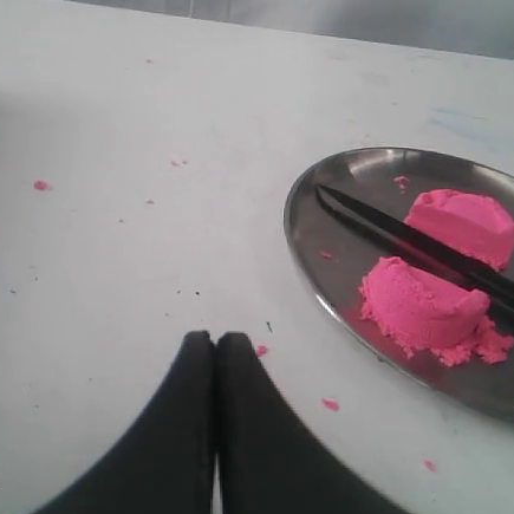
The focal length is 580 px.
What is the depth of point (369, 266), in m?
0.399
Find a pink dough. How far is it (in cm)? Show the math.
Position in the image: (474, 225)
Opposite edges: (453, 247), (479, 195)
Span in pixels = sqrt((479 - 453)^2 + (247 - 195)^2) = 58 px
True span ≈ 4.3 cm
Depth = focal length * true span / span in pixels = 580 * 4.3 / 58 = 43.0 cm
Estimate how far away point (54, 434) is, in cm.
26.7
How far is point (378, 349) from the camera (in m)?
0.316
